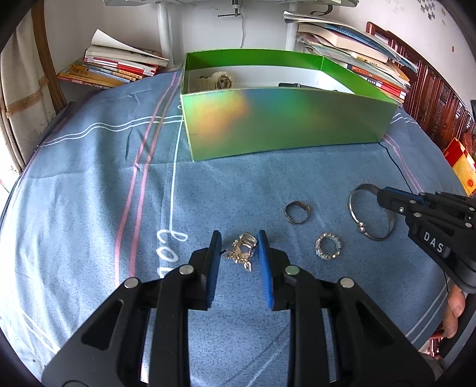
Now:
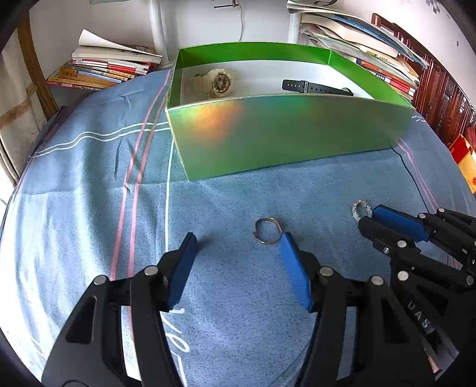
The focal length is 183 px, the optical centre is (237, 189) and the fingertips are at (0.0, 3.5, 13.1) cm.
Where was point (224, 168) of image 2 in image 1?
[224, 151]
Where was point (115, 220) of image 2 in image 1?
[125, 193]
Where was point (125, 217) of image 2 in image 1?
[134, 190]
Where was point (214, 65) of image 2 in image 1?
[217, 68]
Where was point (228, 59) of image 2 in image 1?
[230, 63]
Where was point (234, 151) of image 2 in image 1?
[233, 135]
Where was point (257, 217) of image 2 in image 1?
[251, 189]
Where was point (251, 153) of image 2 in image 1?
[249, 139]
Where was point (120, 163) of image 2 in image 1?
[130, 148]
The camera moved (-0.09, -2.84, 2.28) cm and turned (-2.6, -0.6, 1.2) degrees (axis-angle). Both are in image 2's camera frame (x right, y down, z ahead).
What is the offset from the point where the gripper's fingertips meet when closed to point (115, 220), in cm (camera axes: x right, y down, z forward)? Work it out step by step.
In image 1: (125, 193)
Lens distortion: too large to triangulate
Depth ≈ 13.4 cm
Right of the camera ≈ -10.8 cm
Down from the camera ≈ 2.8 cm
Offset = (right, down, depth) − fingertips = (-10.8, 2.8, 13.4) − (0.0, 3.5, 13.1) = (-10.8, -0.7, 0.3) cm
Between the fingers? no
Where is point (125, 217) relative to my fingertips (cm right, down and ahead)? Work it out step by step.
In image 1: (134, 190)
Lens distortion: too large to triangulate
Depth ≈ 13.6 cm
Right of the camera ≈ -9.8 cm
Down from the camera ≈ 2.5 cm
Offset = (right, down, depth) − fingertips = (-9.8, 2.5, 13.6) − (0.0, 3.5, 13.1) = (-9.8, -1.0, 0.5) cm
Between the fingers? no
